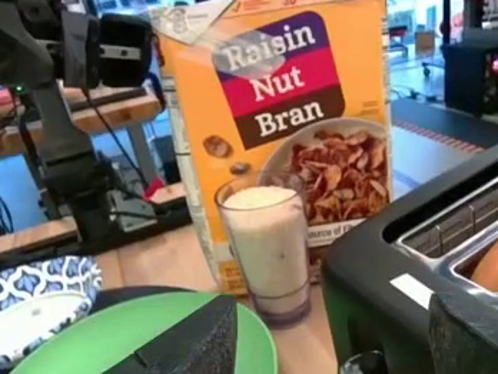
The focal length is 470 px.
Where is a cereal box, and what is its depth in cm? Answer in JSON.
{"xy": [275, 75], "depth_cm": 44.9}
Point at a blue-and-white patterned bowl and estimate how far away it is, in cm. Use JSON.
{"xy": [36, 297], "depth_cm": 58.9}
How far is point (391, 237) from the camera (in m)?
0.307
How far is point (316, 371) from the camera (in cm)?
42.8
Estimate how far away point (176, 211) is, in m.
0.738
